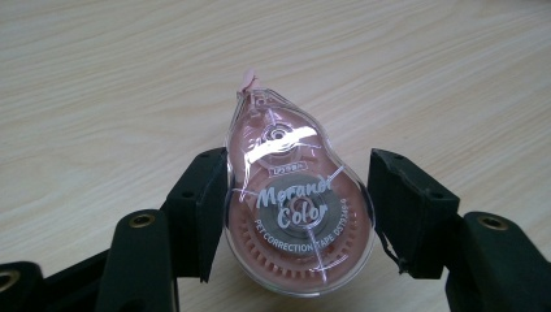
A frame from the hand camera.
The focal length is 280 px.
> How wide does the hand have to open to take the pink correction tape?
About 4.0 cm
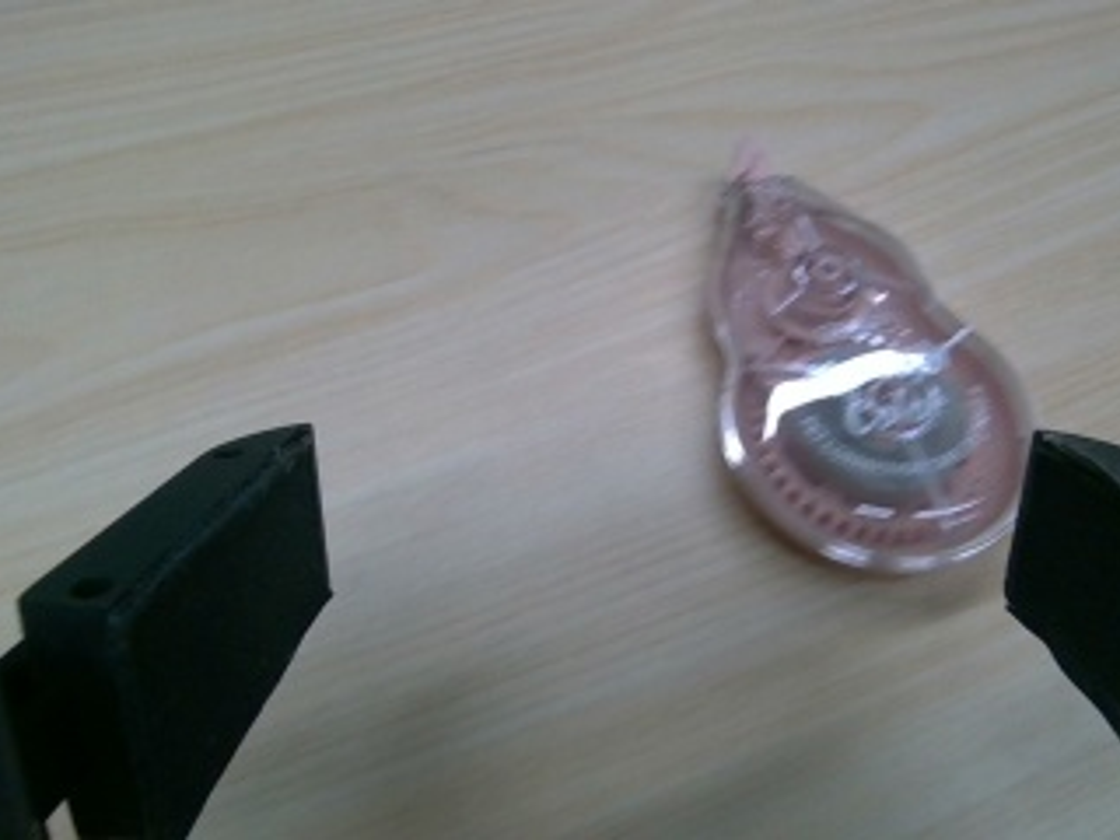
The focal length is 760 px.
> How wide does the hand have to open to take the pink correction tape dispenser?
About 4.9 cm
